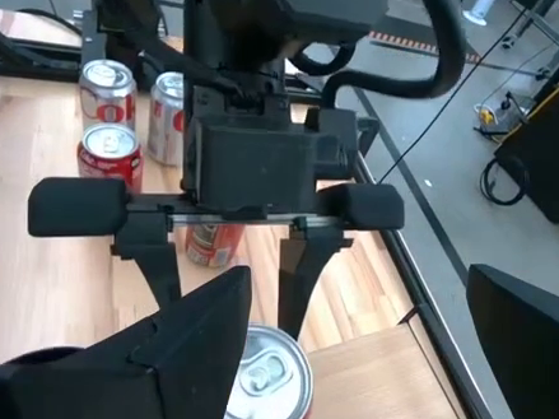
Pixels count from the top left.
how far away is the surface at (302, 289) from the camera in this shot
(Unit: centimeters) 23.6 centimeters
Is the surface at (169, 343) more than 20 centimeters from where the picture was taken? no
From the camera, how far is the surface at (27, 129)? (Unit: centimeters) 60.2 centimeters
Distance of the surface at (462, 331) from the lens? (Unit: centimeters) 161.3 centimeters
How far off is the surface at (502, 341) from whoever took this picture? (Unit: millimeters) 84 millimeters
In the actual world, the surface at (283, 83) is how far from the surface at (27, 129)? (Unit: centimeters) 50.3 centimeters
